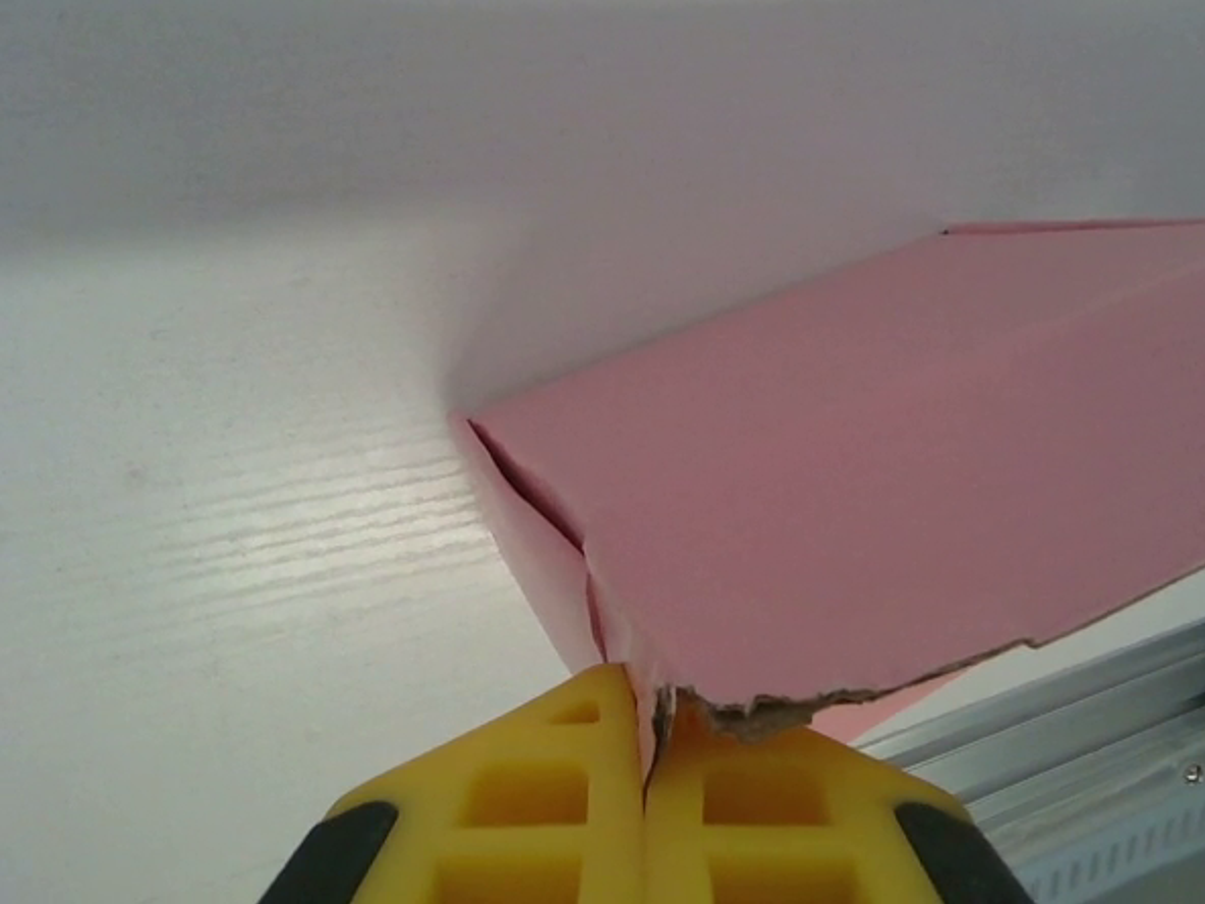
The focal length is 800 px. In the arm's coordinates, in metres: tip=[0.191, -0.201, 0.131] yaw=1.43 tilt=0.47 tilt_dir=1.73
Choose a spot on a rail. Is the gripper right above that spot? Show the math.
Rail: pixel (1140, 746)
Where the gripper would land: (448, 425)
Gap right in the picture ≈ 0.295 m
Gap up in the picture ≈ -0.196 m
Picture right, in the arm's axes = (cos(yaw), sin(yaw)) = (cos(1.43), sin(1.43)) = (0.140, 0.990)
Picture up, in the arm's axes = (-sin(yaw), cos(yaw)) = (-0.990, 0.140)
Move = gap right × picture right + gap up × picture up = 0.295 × (0.140, 0.990) + (-0.196) × (-0.990, 0.140) = (0.235, 0.265) m
New position = tip + move = (0.191, -0.201) + (0.235, 0.265) = (0.426, 0.064) m
Length of the move = √(0.235² + 0.265²) = 0.354 m
Lined up (within 0.02 m)? 0.354 ≥ 0.02, so no
